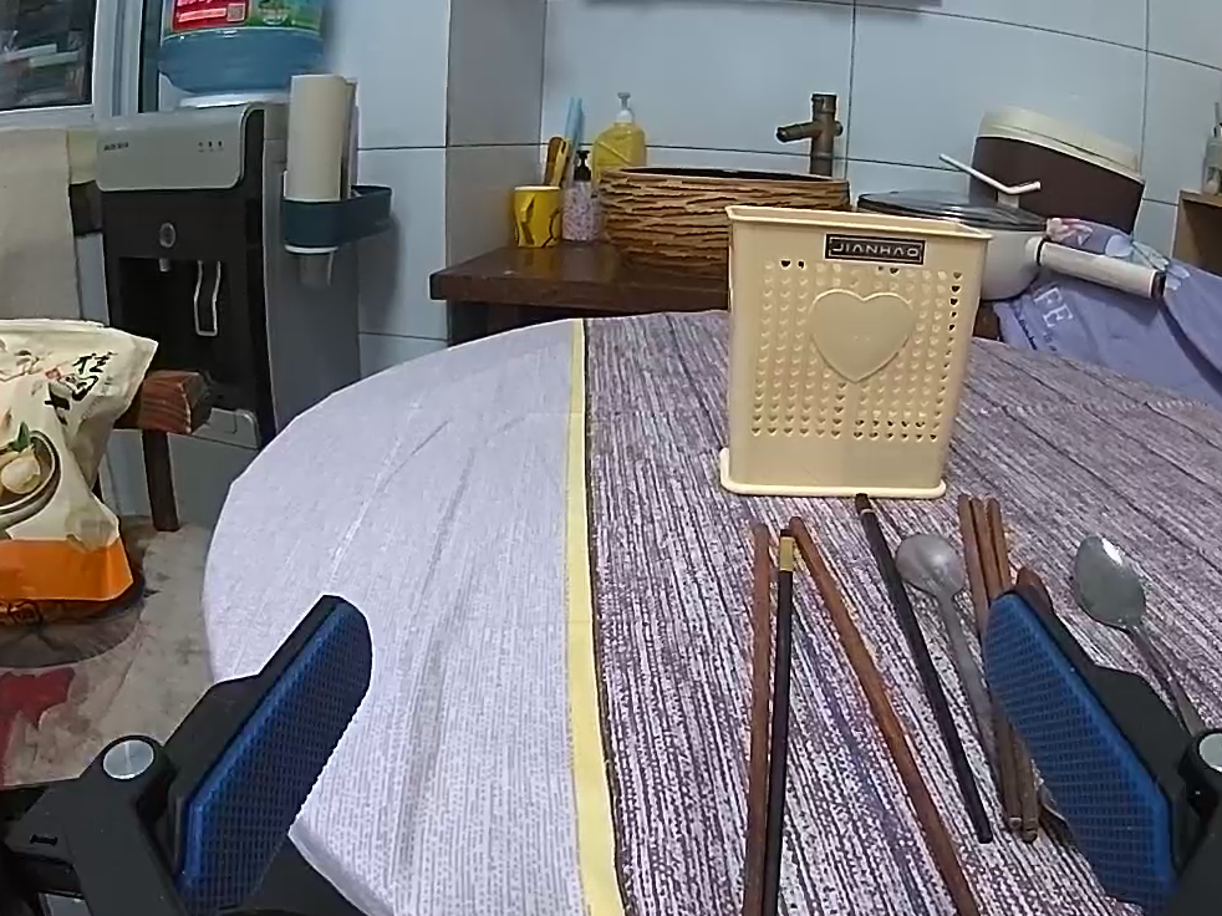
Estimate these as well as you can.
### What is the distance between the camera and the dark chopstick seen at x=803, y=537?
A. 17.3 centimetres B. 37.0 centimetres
B

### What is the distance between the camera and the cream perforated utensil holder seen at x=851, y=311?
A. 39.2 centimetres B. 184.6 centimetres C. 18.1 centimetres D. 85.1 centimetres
A

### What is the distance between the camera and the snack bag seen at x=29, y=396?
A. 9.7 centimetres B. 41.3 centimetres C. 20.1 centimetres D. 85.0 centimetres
B

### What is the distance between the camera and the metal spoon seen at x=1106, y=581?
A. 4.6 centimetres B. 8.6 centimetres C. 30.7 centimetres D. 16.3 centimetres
C

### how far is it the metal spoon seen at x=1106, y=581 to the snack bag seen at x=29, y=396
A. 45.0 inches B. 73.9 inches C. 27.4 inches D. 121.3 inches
C

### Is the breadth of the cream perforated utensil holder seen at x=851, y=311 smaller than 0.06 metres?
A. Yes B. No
B

